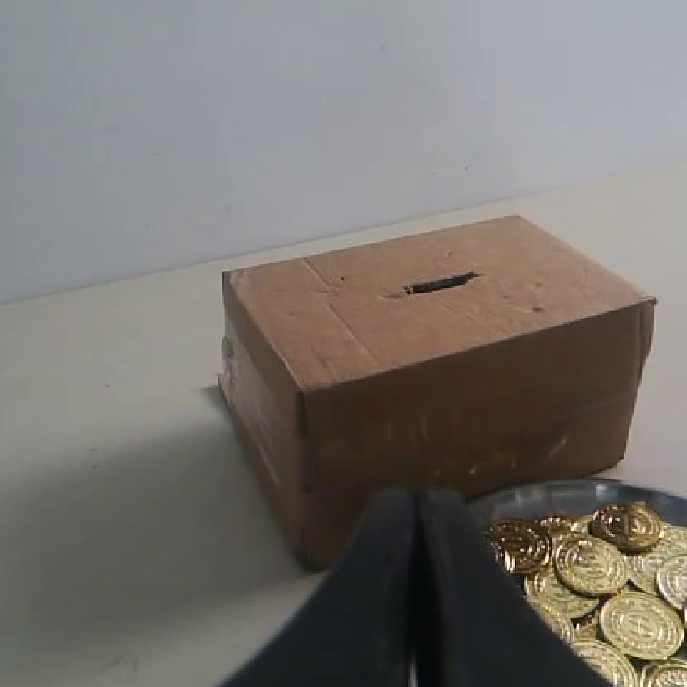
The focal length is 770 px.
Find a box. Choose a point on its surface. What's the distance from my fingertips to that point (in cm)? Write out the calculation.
Where the fingertips would meet: at (425, 546), depth ≈ 12.0 cm
Box: at (468, 359), depth ≈ 35.1 cm
Forward = object depth - fingertip depth = 35.1 - 12.0 = 23.1 cm
Right of the fingertips ≈ 2.3 cm
Down from the fingertips ≈ -2.4 cm
Total distance = sqrt(forward^2 + right^2 + down^2) = sqrt(23.1^2 + 2.3^2 + (-2.4)^2) = 23.3 cm
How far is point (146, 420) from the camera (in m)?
0.476
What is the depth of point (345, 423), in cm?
33.3
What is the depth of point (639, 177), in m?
0.858
